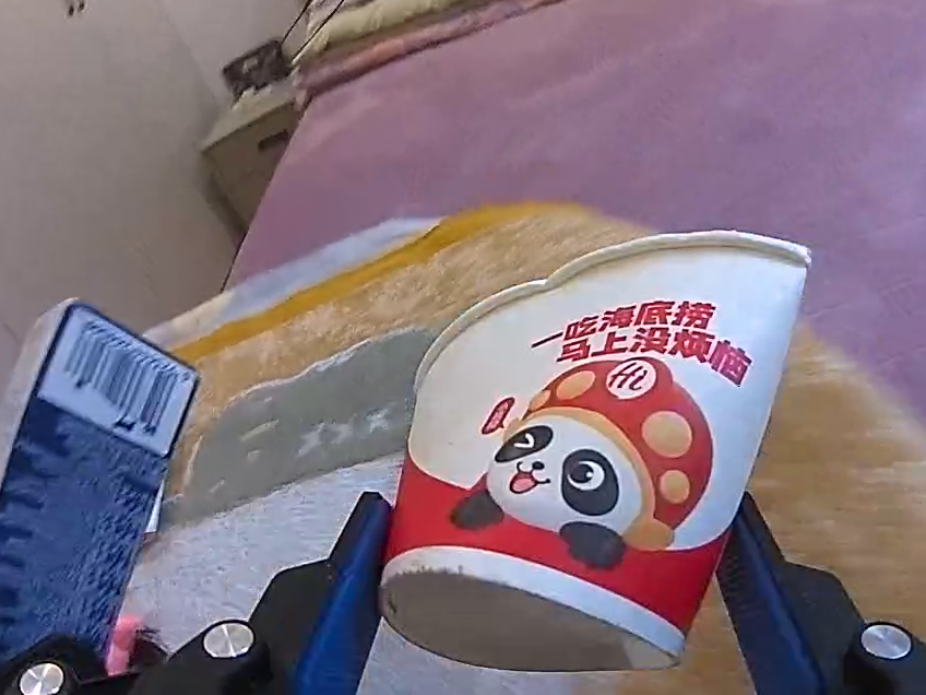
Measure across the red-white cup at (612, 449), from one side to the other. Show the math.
Physical span ~ 5.8 cm
Opposite edges: (416, 404), (747, 480)
Apparent span = sqrt((747 - 416)**2 + (480 - 404)**2) = 340 px
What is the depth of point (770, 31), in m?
0.868
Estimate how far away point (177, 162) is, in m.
1.747
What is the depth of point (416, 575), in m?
0.090
